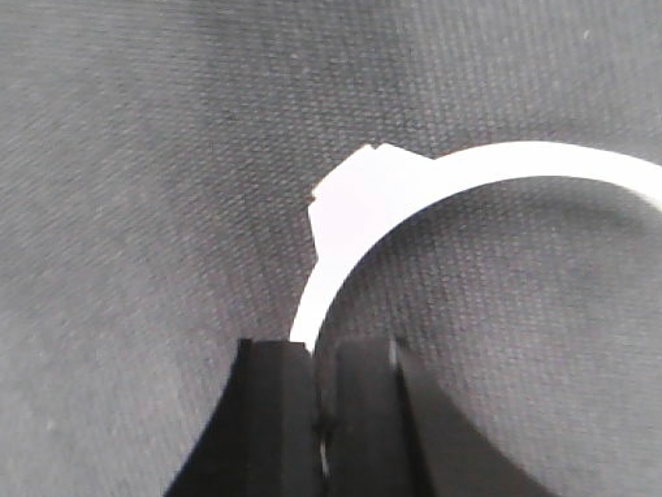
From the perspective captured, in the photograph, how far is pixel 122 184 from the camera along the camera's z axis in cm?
15.5

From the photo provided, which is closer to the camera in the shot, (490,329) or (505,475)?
(505,475)

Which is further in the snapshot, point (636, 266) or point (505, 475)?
point (636, 266)

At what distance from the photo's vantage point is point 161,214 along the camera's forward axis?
15.7 cm

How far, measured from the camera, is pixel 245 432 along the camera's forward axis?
86 mm

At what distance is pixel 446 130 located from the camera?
15.1 cm

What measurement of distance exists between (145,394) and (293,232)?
0.057 m

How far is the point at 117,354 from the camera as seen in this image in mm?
166

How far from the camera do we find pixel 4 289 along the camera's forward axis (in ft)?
0.537

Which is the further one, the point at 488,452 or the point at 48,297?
the point at 48,297

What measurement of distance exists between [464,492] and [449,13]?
107 mm

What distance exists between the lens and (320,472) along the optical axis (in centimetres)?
8.1

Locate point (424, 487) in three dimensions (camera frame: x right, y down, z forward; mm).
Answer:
(11, 27, 76)

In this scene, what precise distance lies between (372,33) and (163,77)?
49mm

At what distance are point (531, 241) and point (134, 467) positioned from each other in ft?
0.384

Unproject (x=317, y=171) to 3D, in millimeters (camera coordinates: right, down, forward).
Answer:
(-3, -19, 155)

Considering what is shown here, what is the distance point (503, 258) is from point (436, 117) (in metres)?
0.039

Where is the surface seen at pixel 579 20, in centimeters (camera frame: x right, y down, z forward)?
(5.4, -5.0, 14.2)

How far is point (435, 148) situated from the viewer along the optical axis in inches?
6.03

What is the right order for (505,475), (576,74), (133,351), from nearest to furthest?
(505,475)
(576,74)
(133,351)

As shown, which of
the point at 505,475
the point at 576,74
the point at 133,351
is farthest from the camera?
the point at 133,351

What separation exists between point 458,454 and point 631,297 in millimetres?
101

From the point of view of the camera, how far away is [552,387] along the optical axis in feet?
0.550
